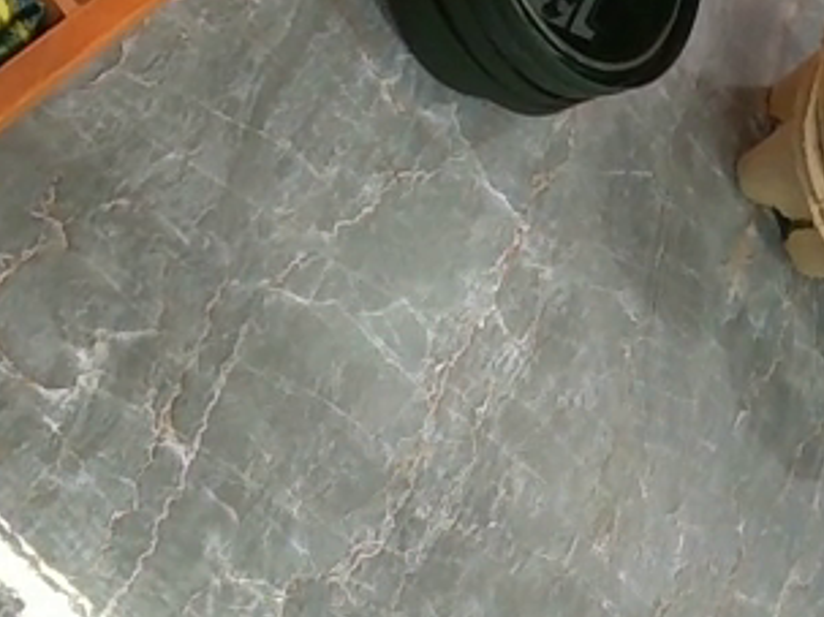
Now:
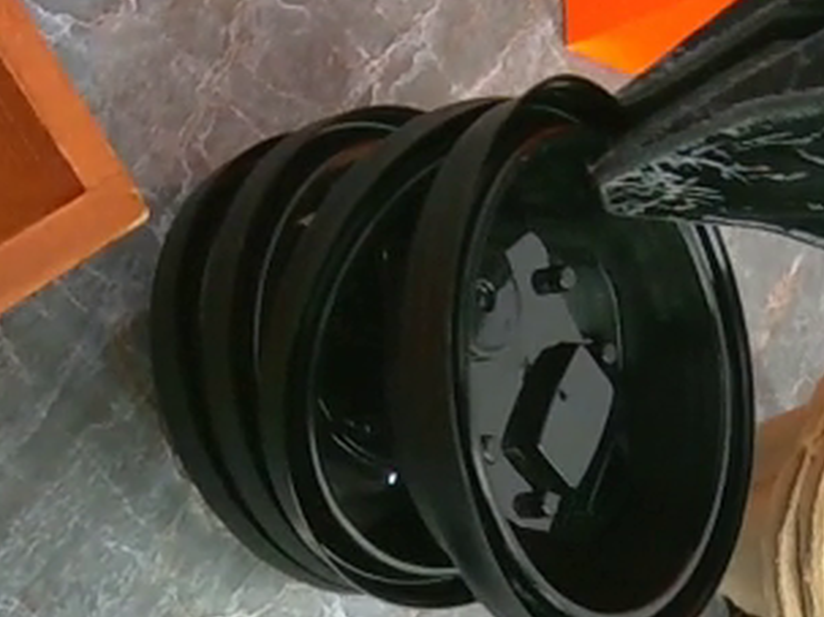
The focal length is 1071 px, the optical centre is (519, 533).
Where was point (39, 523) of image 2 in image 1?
[295, 95]
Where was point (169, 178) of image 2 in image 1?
out of view
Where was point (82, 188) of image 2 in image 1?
out of view
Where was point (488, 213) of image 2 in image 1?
out of view
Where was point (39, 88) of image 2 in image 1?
out of view
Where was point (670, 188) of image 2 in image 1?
out of view
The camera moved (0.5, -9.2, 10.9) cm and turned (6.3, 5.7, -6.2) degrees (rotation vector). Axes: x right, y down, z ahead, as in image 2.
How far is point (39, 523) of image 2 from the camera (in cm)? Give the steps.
Match in image 1: (295, 95)
Lens distortion: small
With the camera's turn undone = (295, 95) rotated by (-6.3, -5.7, 6.2) degrees = (235, 192)
Parallax in y = 192 − 523 = -331 px
Pixels from centre = 192 − 533 = -341 px
Depth = (focal length × move down − pixels from centre × move ahead) / parallax = (1071 × (-9.2) − (-341) × 10.9) / (-331) = (-9853.2 − (-3716.9)) / (-331) = -6136.3 / (-331) = 18.5 cm
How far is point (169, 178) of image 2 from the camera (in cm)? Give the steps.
Match in image 1: out of view, so can't triangulate
Estimated depth ≈ 20.1 cm
